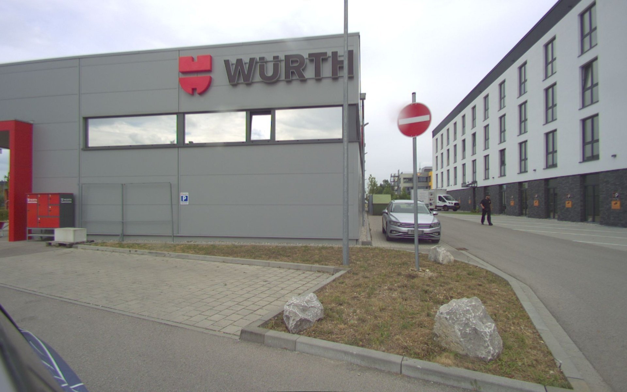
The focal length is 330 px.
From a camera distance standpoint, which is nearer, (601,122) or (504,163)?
(601,122)

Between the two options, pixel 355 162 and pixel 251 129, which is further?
pixel 251 129

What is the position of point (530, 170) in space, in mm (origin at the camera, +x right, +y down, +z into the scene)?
(17539, -1914, 25757)

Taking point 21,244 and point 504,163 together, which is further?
point 504,163

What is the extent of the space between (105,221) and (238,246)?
5733 millimetres

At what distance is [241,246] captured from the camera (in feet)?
32.1

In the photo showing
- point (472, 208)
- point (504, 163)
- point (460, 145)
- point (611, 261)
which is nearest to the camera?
point (611, 261)

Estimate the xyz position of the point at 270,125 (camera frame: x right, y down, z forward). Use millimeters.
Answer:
(-1277, -2262, 10903)

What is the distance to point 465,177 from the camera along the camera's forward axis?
1692 inches

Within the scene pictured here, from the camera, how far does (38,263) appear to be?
7.67 m

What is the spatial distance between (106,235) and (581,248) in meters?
15.5

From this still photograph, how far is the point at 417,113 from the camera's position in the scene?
5.64 metres

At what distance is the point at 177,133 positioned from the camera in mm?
11469

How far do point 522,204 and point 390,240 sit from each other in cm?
2214

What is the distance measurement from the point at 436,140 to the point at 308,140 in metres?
55.5

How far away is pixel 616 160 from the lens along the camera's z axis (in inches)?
670

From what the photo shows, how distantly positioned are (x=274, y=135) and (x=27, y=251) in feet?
27.1

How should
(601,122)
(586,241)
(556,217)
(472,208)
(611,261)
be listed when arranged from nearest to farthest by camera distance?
(611,261) < (586,241) < (601,122) < (556,217) < (472,208)

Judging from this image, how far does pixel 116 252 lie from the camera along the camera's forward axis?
9115 mm

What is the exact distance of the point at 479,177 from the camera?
37395mm

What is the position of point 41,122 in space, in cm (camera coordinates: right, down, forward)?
(-1013, -268, 1233)

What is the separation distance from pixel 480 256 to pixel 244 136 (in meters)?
7.97

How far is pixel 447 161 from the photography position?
52128mm
